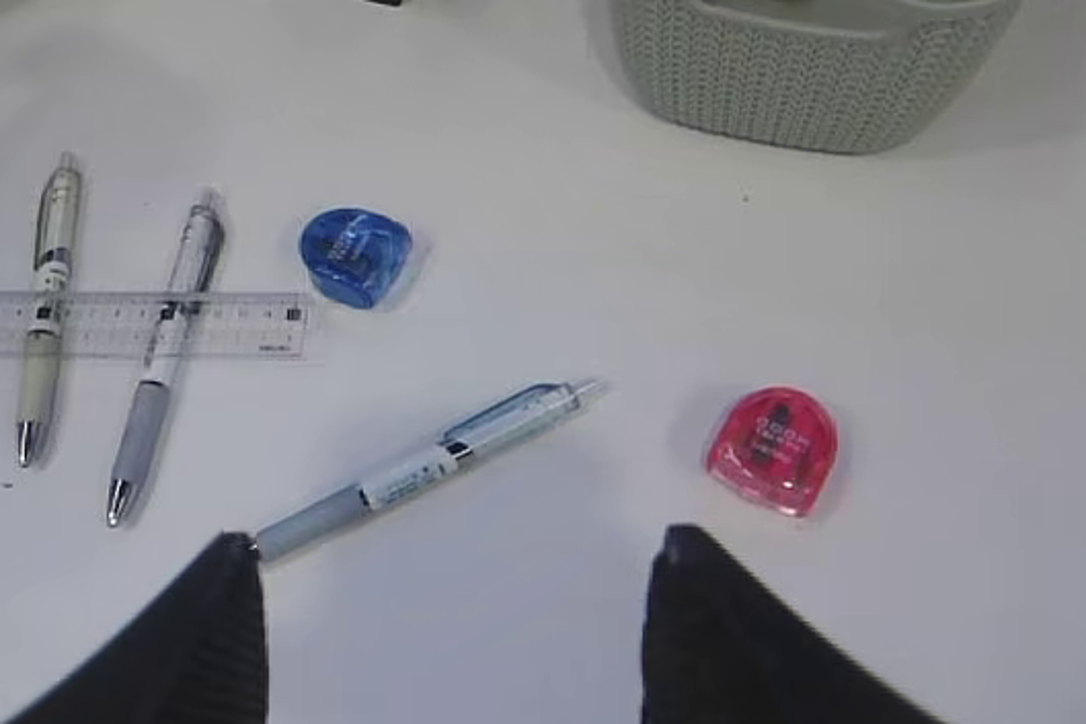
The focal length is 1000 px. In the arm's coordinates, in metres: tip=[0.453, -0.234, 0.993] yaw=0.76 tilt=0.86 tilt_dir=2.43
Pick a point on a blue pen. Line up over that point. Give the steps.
Blue pen: pixel (423, 474)
Where the gripper would land: (514, 713)
Offset right in the picture ≈ -0.029 m
Offset up in the picture ≈ 0.078 m
Picture right, in the arm's axes = (cos(yaw), sin(yaw)) = (cos(0.76), sin(0.76)) = (0.725, 0.689)
Picture up, in the arm's axes = (-sin(yaw), cos(yaw)) = (-0.689, 0.725)
Move = offset right × picture right + offset up × picture up = -0.029 × (0.725, 0.689) + 0.078 × (-0.689, 0.725) = (-0.075, 0.037) m
New position = tip + move = (0.453, -0.234) + (-0.075, 0.037) = (0.378, -0.197) m
Length of the move = √((-0.075)² + 0.037²) = 0.084 m
Already lined up (within 0.02 m)? 0.084 ≥ 0.02, so no
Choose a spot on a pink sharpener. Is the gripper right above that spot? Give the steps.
Pink sharpener: pixel (777, 450)
Where the gripper would land: (514, 713)
Offset right in the picture ≈ 0.089 m
Offset up in the picture ≈ 0.079 m
Picture right, in the arm's axes = (cos(yaw), sin(yaw)) = (cos(0.76), sin(0.76)) = (0.725, 0.689)
Picture up, in the arm's axes = (-sin(yaw), cos(yaw)) = (-0.689, 0.725)
Move = offset right × picture right + offset up × picture up = 0.089 × (0.725, 0.689) + 0.079 × (-0.689, 0.725) = (0.010, 0.119) m
New position = tip + move = (0.453, -0.234) + (0.010, 0.119) = (0.463, -0.115) m
Length of the move = √(0.010² + 0.119²) = 0.119 m
Lined up (within 0.02 m)? 0.119 ≥ 0.02, so no
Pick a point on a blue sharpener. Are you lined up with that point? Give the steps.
Blue sharpener: pixel (354, 257)
Where the gripper would land: (514, 713)
Offset right in the picture ≈ -0.056 m
Offset up in the picture ≈ 0.166 m
Picture right, in the arm's axes = (cos(yaw), sin(yaw)) = (cos(0.76), sin(0.76)) = (0.725, 0.689)
Picture up, in the arm's axes = (-sin(yaw), cos(yaw)) = (-0.689, 0.725)
Move = offset right × picture right + offset up × picture up = -0.056 × (0.725, 0.689) + 0.166 × (-0.689, 0.725) = (-0.155, 0.082) m
New position = tip + move = (0.453, -0.234) + (-0.155, 0.082) = (0.298, -0.152) m
Length of the move = √((-0.155)² + 0.082²) = 0.175 m
Lined up (within 0.02 m)? 0.175 ≥ 0.02, so no
